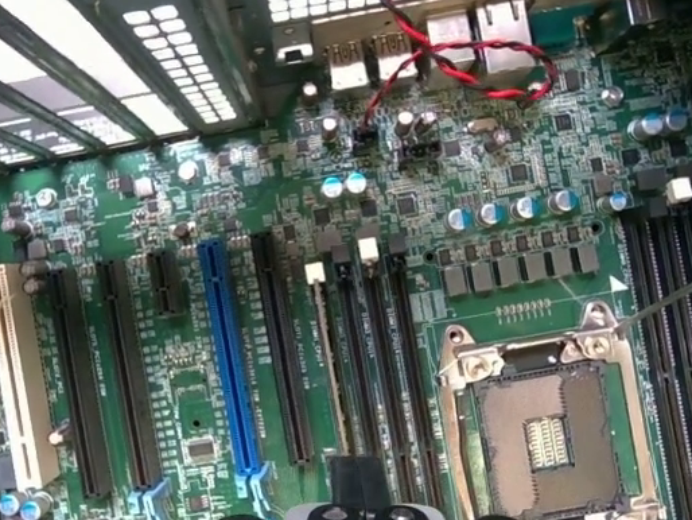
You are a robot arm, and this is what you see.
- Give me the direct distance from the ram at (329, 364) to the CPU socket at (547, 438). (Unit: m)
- Looks like 0.091 metres.
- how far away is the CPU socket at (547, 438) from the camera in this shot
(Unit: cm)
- Estimated at 21.1 centimetres.
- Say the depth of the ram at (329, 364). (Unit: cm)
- Around 20.4 centimetres.
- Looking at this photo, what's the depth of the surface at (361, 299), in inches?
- Looks like 8.3 inches.
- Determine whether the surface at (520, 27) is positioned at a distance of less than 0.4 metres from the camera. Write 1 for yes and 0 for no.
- 1
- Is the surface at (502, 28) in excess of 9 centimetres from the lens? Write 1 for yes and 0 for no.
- 1
